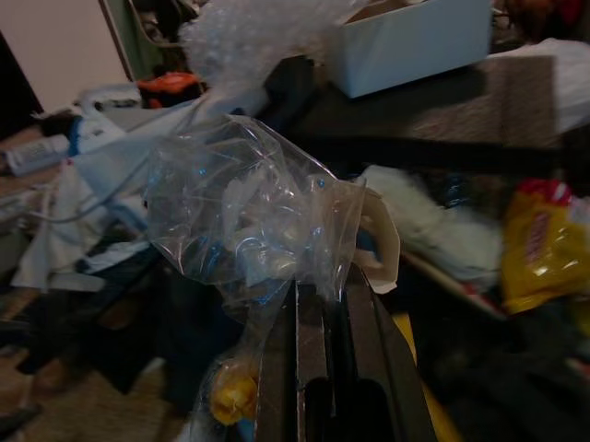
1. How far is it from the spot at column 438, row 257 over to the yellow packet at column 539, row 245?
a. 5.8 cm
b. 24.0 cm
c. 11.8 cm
a
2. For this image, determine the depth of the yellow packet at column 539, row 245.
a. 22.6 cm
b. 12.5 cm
a
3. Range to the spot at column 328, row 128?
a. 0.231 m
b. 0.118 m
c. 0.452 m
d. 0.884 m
a
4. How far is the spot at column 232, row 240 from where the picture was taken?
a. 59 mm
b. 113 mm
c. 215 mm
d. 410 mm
b
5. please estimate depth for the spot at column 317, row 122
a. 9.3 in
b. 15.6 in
a
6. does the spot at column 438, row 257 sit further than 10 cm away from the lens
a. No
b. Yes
b
